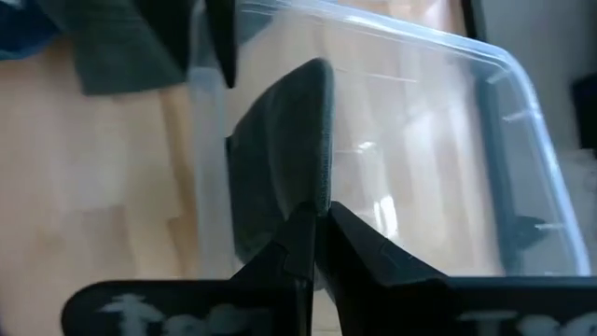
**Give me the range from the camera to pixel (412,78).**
38.2 centimeters.

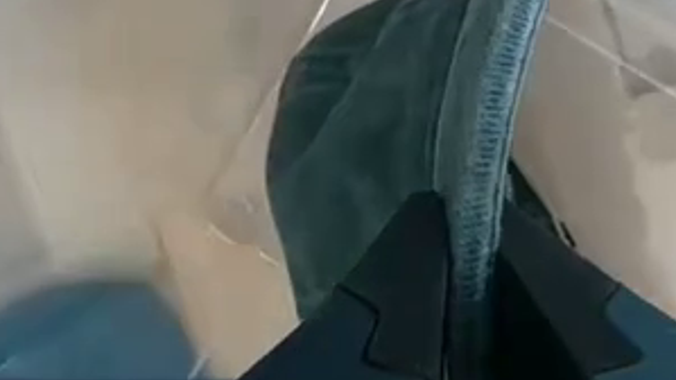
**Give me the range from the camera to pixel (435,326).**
6.9 centimeters.

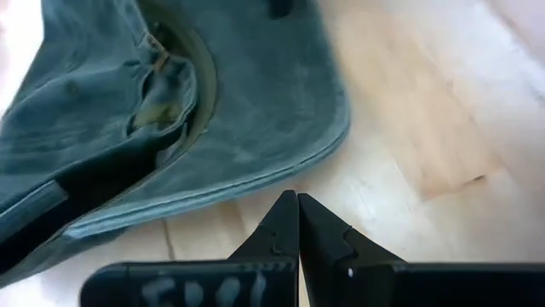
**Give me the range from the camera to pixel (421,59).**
15.9 centimeters.

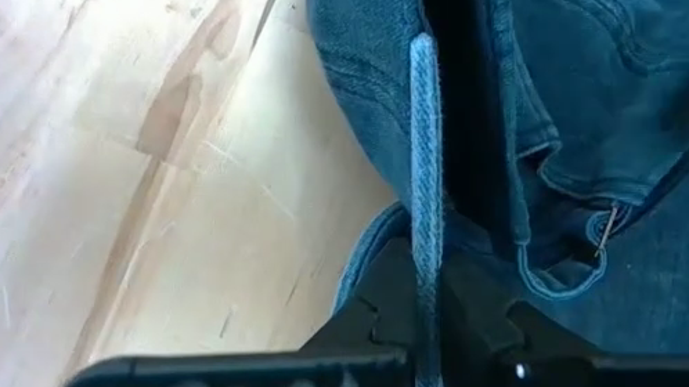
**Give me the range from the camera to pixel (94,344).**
15.4 centimeters.

